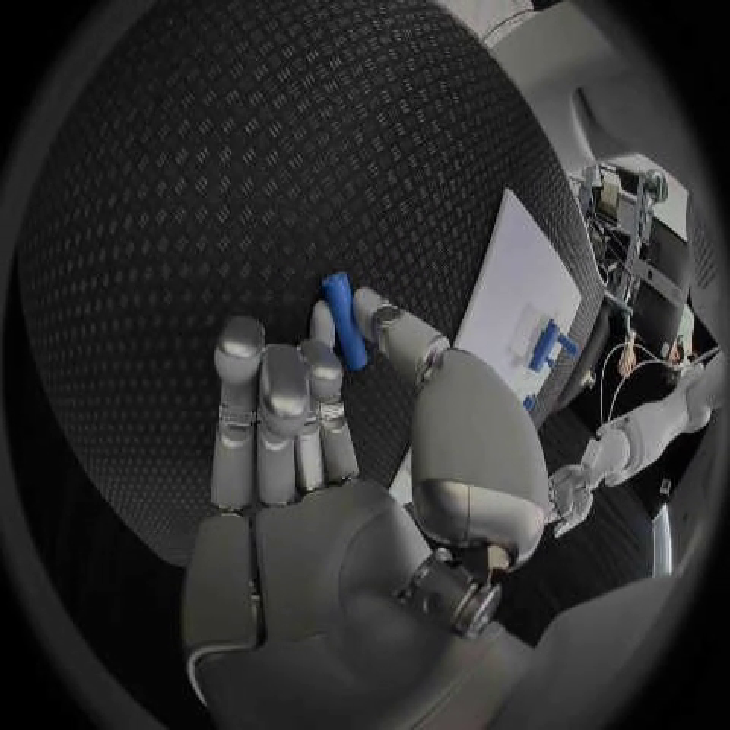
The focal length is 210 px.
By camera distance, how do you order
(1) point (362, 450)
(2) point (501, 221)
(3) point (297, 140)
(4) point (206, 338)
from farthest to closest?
(1) point (362, 450), (2) point (501, 221), (4) point (206, 338), (3) point (297, 140)

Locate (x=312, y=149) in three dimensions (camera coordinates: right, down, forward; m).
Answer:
(-0.024, -0.086, 0.079)

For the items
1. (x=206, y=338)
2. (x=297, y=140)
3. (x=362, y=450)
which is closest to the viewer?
(x=297, y=140)

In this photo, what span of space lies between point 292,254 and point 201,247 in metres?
0.05

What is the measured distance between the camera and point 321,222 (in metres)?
0.10

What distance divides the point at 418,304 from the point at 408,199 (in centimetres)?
6.2

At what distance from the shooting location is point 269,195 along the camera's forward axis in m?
0.08

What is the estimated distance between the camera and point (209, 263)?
3.39 inches

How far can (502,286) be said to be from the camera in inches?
6.60

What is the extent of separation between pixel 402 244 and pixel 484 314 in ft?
0.36

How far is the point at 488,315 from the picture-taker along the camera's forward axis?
179 mm

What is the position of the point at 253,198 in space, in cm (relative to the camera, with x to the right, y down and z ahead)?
(-5.4, -6.7, 8.1)

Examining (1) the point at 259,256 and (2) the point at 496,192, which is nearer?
(1) the point at 259,256

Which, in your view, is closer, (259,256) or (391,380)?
(259,256)

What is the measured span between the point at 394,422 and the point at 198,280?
188mm

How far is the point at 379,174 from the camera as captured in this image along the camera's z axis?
96mm

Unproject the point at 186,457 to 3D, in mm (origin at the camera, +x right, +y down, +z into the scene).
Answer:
(-153, 66, 132)

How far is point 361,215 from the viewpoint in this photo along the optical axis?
10.4 centimetres

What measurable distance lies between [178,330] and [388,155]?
14.8 centimetres

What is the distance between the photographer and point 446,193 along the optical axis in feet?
0.37

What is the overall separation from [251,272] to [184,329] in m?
0.05

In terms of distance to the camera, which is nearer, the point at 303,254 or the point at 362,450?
the point at 303,254

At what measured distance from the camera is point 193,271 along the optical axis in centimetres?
8.4
